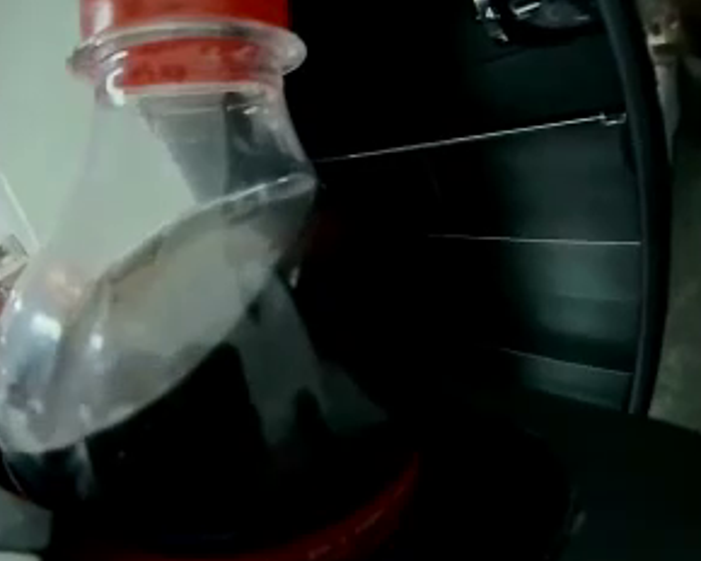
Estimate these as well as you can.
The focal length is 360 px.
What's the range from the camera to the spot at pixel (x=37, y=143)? 1.55 metres.
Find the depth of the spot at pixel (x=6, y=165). 2.06 metres.
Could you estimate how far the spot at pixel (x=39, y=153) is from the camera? 1.61 metres.
